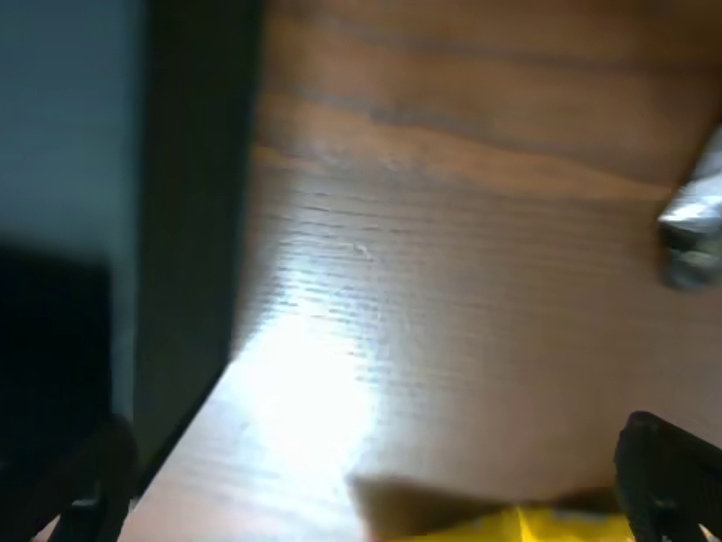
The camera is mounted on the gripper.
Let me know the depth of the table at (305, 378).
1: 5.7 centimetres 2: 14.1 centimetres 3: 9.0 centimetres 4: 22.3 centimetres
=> 4
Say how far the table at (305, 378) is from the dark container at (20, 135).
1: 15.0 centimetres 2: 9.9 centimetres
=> 1
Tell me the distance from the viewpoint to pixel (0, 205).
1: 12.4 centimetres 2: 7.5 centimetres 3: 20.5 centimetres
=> 3
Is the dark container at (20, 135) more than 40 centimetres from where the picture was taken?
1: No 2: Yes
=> 1
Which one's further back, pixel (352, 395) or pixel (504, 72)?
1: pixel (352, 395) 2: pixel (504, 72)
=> 1
